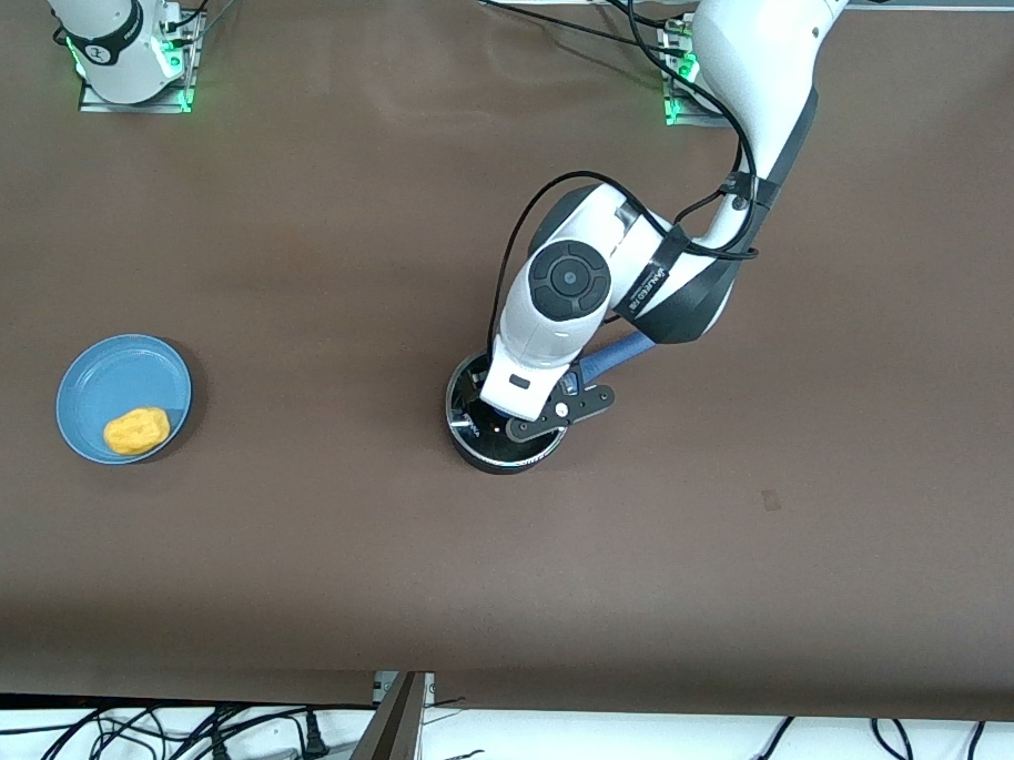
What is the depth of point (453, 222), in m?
1.188
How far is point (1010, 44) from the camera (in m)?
1.310
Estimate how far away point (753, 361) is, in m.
1.108
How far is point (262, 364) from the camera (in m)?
1.110
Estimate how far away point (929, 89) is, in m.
1.275
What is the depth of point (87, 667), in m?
0.968
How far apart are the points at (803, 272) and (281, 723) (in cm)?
102.7
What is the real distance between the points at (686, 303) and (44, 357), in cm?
94.5
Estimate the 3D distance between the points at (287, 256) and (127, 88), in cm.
41.3
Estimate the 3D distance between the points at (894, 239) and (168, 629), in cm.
126.5
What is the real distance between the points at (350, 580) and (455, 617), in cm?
15.4
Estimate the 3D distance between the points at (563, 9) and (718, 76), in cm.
79.8
